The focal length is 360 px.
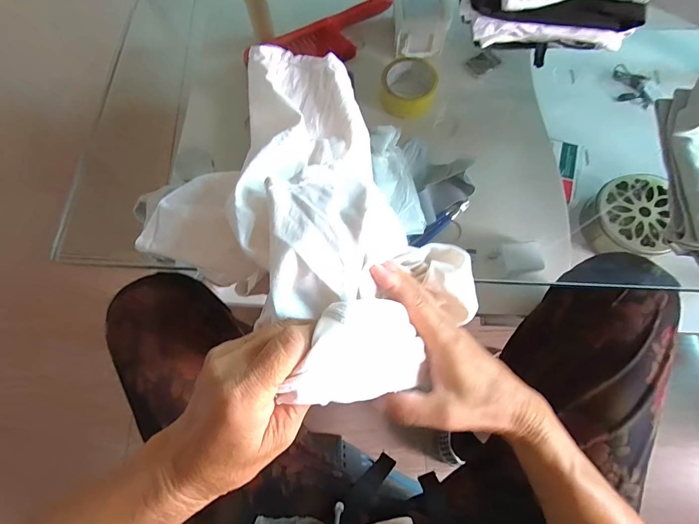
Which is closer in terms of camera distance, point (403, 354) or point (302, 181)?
point (403, 354)

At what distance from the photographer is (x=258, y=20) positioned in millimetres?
644

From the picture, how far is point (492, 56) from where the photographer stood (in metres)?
0.687

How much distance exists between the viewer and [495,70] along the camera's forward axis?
681 millimetres

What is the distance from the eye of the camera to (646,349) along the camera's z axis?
0.372m

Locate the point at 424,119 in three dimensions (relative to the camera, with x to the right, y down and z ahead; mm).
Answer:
(134, -253, 642)

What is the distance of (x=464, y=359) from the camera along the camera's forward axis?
0.910 ft

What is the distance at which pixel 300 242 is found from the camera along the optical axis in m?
0.279

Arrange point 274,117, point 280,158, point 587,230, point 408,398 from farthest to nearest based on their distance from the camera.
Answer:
point 587,230, point 274,117, point 280,158, point 408,398

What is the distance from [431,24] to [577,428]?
0.657m

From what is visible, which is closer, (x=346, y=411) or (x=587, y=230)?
(x=587, y=230)

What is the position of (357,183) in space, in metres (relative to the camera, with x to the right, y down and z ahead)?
(0.008, -0.073, 0.333)

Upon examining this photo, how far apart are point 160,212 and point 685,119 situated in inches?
23.01

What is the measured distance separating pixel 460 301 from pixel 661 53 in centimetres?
84.3

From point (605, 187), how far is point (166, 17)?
4.357ft

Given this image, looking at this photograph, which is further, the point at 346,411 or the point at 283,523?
the point at 346,411

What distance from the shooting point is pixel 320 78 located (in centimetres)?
43.9

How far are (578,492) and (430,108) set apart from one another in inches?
22.81

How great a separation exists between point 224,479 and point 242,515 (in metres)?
0.199

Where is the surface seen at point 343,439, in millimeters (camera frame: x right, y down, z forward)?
(-12, 349, 712)

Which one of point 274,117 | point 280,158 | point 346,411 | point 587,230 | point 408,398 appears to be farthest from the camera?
point 346,411

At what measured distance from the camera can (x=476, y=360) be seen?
0.920 ft

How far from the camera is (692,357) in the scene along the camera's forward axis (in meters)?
0.783
